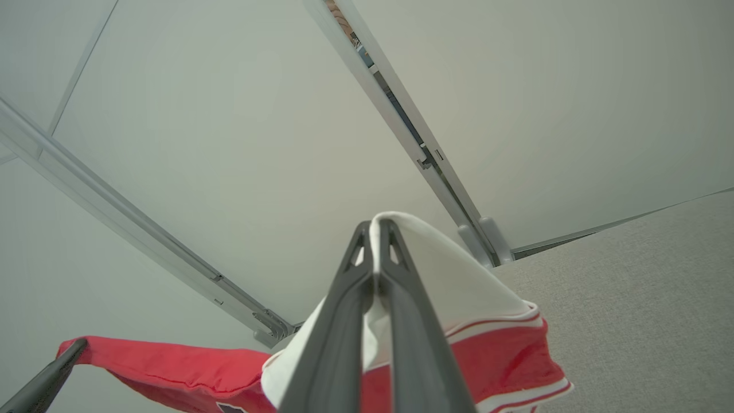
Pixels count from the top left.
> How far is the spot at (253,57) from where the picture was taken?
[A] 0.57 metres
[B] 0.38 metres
A
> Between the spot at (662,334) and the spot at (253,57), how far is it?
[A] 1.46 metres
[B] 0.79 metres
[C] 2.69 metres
B
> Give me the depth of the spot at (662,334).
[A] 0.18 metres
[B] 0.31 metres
B
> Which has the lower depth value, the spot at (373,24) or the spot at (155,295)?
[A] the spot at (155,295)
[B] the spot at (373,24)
B
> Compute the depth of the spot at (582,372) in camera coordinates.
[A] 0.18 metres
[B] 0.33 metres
B
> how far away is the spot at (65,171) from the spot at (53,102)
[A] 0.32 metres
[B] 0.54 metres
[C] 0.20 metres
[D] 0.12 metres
C
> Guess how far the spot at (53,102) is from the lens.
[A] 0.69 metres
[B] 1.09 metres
A
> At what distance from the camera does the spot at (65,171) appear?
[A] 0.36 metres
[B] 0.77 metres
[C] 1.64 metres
B
